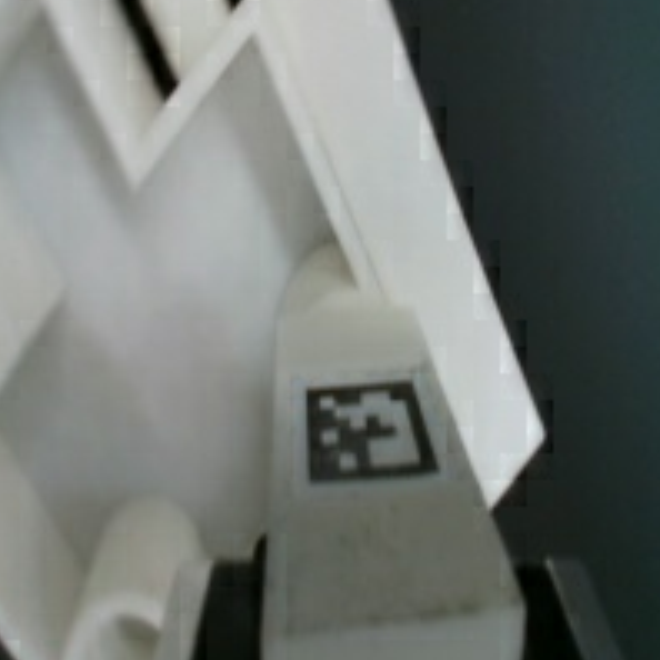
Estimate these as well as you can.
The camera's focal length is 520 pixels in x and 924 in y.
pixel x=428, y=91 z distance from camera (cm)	14.2
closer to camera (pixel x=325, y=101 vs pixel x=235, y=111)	pixel x=325, y=101
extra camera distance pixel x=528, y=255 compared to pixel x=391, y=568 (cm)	8.8
